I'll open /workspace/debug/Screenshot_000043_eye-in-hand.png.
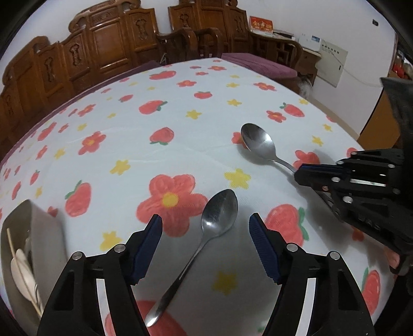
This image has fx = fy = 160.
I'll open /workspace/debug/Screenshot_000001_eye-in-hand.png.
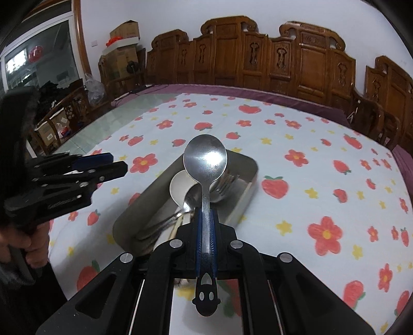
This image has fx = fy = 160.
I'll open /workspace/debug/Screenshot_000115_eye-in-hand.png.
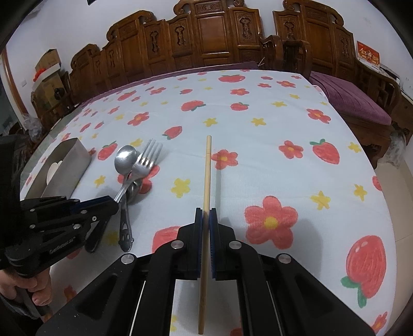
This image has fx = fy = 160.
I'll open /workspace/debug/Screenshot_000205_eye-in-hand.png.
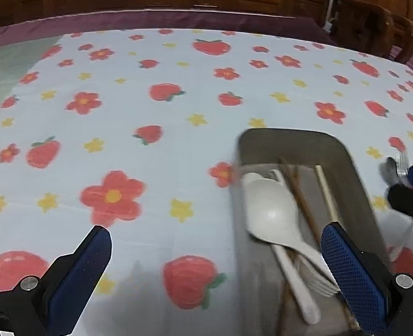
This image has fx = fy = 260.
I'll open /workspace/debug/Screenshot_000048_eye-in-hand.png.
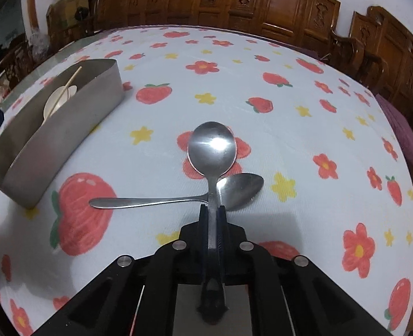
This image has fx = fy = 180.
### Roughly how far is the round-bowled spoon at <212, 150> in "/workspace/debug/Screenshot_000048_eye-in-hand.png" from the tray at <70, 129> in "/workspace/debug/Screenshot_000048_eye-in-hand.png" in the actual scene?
15.2 cm

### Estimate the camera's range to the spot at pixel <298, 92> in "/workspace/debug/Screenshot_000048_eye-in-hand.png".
24.1 cm

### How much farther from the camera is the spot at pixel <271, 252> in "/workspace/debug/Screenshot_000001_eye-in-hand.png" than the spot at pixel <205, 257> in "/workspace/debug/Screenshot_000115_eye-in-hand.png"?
6.8 cm

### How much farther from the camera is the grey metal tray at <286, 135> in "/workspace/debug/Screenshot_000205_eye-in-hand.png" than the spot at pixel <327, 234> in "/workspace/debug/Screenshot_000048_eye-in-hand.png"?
15.0 cm

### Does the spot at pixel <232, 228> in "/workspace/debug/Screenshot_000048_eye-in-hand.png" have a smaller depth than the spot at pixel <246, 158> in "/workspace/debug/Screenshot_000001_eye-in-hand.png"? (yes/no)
Yes

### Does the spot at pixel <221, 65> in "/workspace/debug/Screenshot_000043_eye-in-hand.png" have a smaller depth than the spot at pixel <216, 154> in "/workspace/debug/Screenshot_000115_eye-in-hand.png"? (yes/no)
No

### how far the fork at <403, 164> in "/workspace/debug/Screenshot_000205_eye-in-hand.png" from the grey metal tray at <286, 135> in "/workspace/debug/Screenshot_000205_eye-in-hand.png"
21.1 cm

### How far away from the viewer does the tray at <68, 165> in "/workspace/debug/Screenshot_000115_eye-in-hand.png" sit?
20.5 cm

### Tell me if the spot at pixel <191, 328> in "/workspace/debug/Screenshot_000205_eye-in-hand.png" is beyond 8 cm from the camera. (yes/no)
Yes

